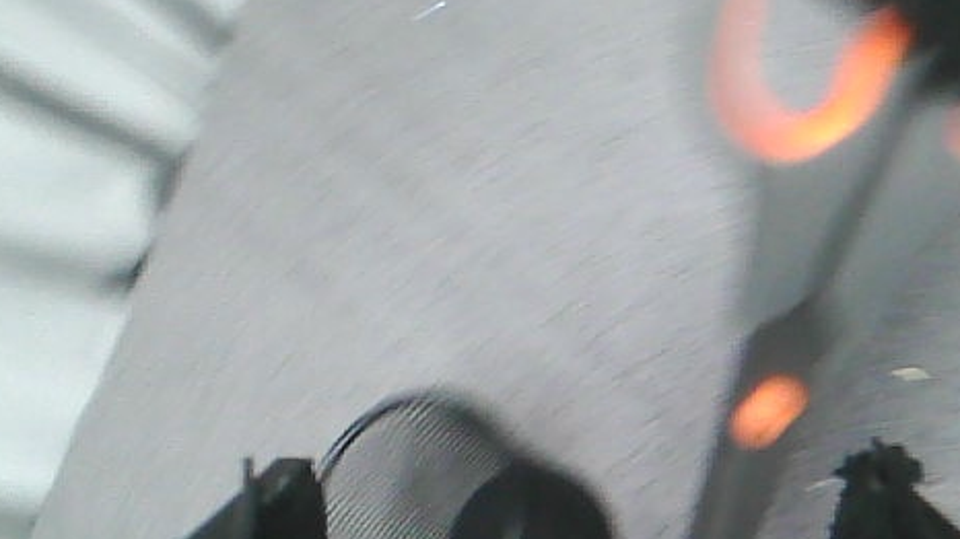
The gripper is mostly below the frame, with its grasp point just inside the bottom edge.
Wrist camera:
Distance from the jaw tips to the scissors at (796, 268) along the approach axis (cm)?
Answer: 8.7 cm
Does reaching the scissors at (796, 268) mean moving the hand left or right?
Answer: right
